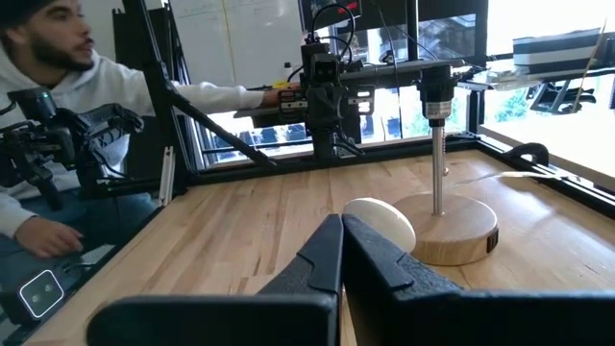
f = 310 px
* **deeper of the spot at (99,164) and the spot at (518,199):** spot at (99,164)
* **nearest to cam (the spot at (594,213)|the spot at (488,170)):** spot at (594,213)
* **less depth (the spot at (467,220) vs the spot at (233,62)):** spot at (467,220)
